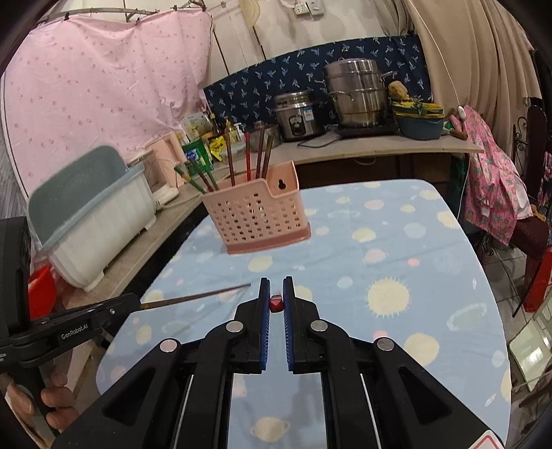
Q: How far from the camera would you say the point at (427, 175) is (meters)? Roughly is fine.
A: 0.74 m
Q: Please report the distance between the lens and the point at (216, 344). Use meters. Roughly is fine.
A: 0.06 m
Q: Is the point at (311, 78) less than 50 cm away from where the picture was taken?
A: no
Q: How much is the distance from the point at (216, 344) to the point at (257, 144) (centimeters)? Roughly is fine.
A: 110 cm
